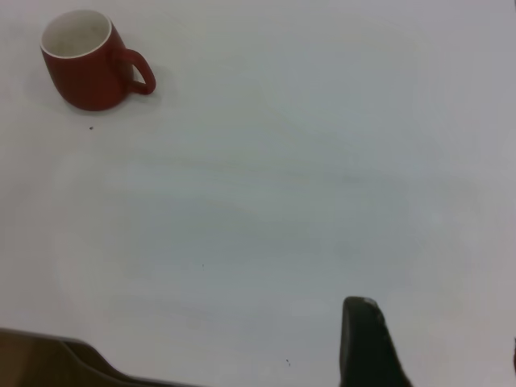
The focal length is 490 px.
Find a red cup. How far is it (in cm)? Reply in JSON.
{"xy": [89, 60], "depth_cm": 52.5}
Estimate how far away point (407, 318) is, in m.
0.468
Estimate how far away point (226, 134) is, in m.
0.583
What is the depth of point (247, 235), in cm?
51.6
